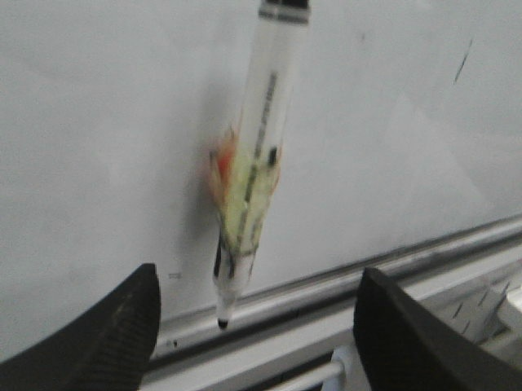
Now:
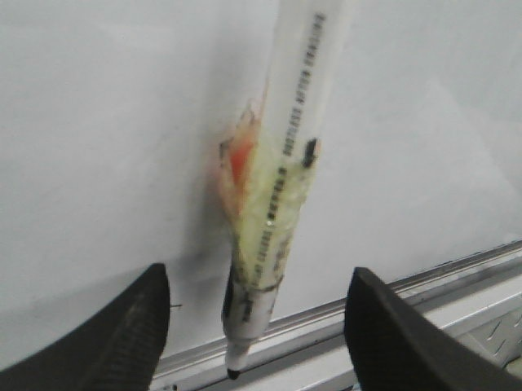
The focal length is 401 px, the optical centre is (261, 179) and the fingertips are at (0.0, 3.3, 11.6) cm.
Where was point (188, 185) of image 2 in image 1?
[186, 182]
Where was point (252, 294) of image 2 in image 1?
[235, 258]
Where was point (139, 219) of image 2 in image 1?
[150, 208]
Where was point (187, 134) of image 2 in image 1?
[186, 147]
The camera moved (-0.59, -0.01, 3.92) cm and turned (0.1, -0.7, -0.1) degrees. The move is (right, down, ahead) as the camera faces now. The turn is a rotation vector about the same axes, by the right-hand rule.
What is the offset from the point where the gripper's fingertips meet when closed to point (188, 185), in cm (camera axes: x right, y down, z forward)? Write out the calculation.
Match in image 1: (186, 182)
Lens distortion: small
Corrected for the turn = (186, 182) rotated by (-0.1, 0.7, 0.1) degrees = (191, 183)
Shift in x = 191 − 188 = 3 px, too small to triangulate
Depth ≈ 10.4 cm
Right of the camera = (x − centre x) × depth / focal length = (188 − 261) × 10.4 / 401 = -1.9 cm
Down from the camera = (y − centre y) × depth / focal length = (185 − 179) × 10.4 / 401 = 0.2 cm
Offset = (right, down, depth) − fingertips = (-1.9, 0.2, 10.4) − (0.0, 3.3, 11.6) = (-1.9, -3.1, -1.2) cm
Would closing now pinch that exact spot? no
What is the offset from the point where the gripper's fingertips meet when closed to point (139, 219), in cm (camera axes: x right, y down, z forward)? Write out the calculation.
Match in image 1: (150, 208)
Lens distortion: small
Corrected for the turn = (150, 208) rotated by (-0.1, 0.7, 0.1) degrees = (155, 208)
Shift in x = 155 − 139 = 16 px
Pixels from centre = 155 − 261 = -106 px
Depth = (focal length × move right − pixels from centre × move ahead) / shift = (401 × (-0.59) − (-106) × 3.92) / 16 = (-236.59 − (-415.52)) / 16 = 178.93 / 16 = 11.2 cm
Right of the camera = (x − centre x) × depth / focal length = (139 − 261) × 11.2 / 401 = -3.4 cm
Down from the camera = (y − centre y) × depth / focal length = (219 − 179) × 11.2 / 401 = 1.1 cm
Offset = (right, down, depth) − fingertips = (-3.4, 1.1, 11.2) − (0.0, 3.3, 11.6) = (-3.4, -2.2, -0.4) cm
Would closing now pinch that exact spot? no
